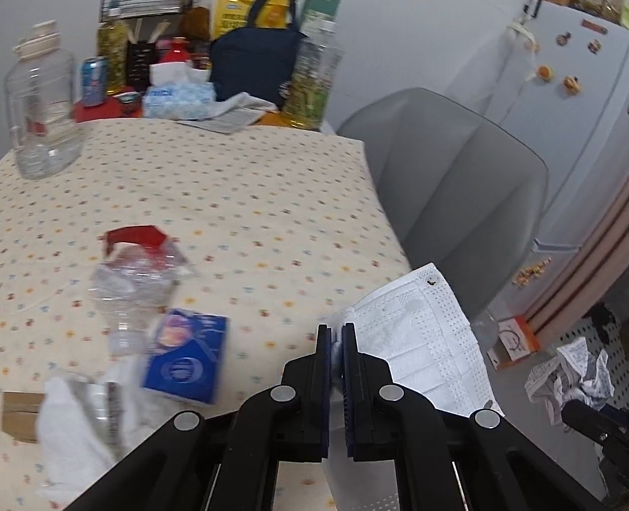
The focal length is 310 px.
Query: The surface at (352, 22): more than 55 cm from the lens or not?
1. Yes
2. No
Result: 1
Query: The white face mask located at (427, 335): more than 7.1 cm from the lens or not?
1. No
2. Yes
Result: 2
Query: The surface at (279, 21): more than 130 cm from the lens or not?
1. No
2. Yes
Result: 1
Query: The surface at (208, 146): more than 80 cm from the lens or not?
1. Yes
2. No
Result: 2
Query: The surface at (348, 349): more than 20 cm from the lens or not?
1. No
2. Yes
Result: 1
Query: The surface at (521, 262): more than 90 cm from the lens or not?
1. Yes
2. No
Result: 2
